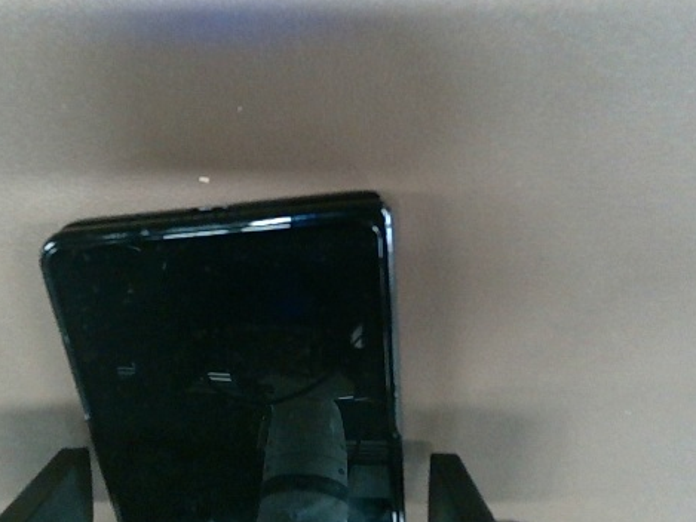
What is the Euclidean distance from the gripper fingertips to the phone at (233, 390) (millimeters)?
49 mm

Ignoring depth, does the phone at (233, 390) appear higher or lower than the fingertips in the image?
higher

